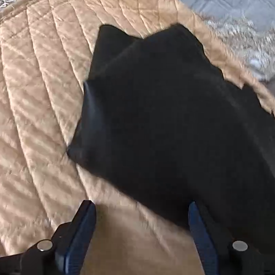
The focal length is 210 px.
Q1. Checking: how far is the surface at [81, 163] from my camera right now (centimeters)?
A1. Measured from the camera, the surface at [81, 163] is 12.2 centimeters away.

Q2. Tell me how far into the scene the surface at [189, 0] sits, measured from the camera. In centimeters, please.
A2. From where the picture was taken, the surface at [189, 0] is about 28.7 centimeters away.

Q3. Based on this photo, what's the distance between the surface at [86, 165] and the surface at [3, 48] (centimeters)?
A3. Straight-line distance, the surface at [86, 165] to the surface at [3, 48]: 11.8 centimeters.

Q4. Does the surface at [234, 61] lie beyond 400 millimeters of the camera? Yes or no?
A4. no

